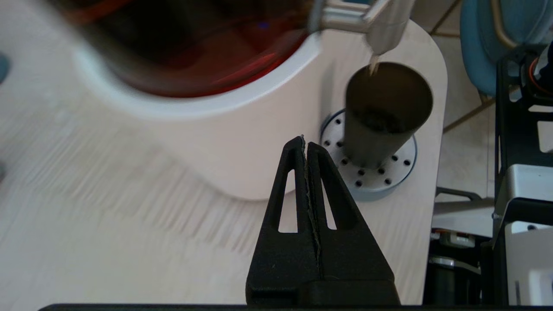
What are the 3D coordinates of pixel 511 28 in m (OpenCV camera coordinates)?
(0.547, -0.307, 0.654)

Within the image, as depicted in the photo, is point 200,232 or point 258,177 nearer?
point 258,177

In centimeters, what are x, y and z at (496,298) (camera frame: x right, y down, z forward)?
(28.5, 18.0, 36.3)

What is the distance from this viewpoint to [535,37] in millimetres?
616

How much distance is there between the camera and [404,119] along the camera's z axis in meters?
0.295

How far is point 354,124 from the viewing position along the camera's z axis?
264 millimetres

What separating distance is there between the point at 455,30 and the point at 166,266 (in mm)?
1535

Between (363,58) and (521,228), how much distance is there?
33.6cm

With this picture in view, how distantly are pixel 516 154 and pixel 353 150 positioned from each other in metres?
0.294

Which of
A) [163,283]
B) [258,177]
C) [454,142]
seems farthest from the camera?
[454,142]

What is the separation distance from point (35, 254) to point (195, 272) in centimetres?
25.6

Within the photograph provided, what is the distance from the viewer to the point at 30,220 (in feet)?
1.459

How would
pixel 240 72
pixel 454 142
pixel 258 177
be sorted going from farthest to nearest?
pixel 454 142 → pixel 258 177 → pixel 240 72

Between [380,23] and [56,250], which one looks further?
[56,250]

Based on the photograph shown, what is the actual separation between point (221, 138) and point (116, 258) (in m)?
0.308

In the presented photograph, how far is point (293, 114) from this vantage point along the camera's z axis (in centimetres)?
22.6

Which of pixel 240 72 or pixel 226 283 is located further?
pixel 226 283

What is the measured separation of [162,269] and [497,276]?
1.479ft

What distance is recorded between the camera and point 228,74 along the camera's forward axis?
18.0cm

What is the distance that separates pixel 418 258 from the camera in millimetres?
345

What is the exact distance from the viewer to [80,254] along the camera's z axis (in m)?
0.410

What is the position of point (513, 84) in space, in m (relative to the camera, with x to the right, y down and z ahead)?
(0.391, -0.125, 0.462)

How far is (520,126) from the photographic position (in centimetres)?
43.5
